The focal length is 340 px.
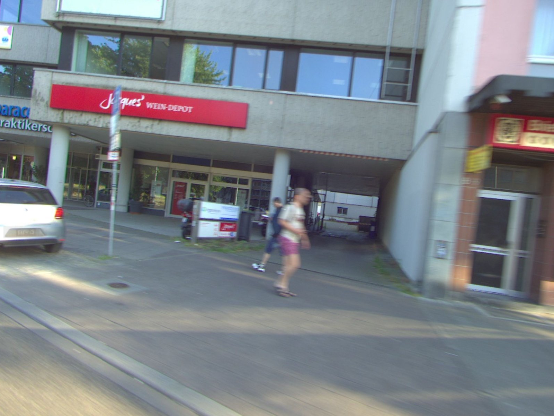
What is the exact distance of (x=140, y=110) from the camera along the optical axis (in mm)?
13577

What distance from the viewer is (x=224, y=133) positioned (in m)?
13.2

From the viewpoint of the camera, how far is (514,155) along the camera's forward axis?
6530 millimetres

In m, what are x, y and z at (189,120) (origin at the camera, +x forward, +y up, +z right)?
(13.29, 3.18, -3.32)

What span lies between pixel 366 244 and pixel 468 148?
1188 cm

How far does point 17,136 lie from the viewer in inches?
796

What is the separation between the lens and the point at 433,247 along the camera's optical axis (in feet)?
21.8

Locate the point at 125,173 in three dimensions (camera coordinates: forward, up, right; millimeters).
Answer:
(19534, 1823, -8388)

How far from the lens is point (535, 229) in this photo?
269 inches

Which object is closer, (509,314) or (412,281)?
(509,314)

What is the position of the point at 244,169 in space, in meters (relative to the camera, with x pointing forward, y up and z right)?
(19.31, 2.10, -1.76)

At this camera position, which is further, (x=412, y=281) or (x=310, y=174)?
(x=310, y=174)

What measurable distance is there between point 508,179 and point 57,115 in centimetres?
1598

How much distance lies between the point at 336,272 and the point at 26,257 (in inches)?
264

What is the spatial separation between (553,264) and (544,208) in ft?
3.60

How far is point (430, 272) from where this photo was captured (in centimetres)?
664

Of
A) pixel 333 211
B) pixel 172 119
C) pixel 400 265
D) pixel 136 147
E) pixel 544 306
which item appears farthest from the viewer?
pixel 333 211

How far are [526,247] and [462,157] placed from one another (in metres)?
2.49

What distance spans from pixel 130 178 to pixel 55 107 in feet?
20.0

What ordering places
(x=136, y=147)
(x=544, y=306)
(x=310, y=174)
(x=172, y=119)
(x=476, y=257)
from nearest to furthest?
(x=544, y=306)
(x=476, y=257)
(x=172, y=119)
(x=136, y=147)
(x=310, y=174)

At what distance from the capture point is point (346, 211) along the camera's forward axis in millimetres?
67296

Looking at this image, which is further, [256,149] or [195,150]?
[195,150]

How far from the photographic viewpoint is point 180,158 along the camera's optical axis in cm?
1989
